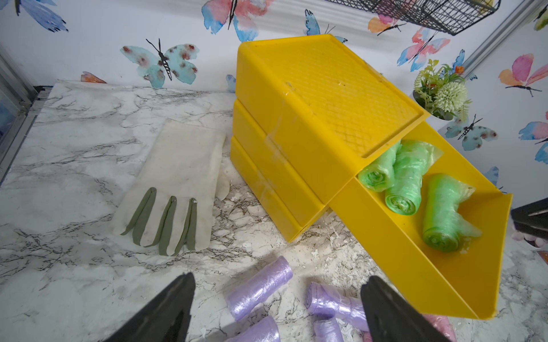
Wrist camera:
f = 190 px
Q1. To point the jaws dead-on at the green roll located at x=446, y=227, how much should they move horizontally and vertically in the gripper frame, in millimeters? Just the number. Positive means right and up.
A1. [+186, -56]

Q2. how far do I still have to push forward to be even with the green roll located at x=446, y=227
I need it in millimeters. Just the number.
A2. 101

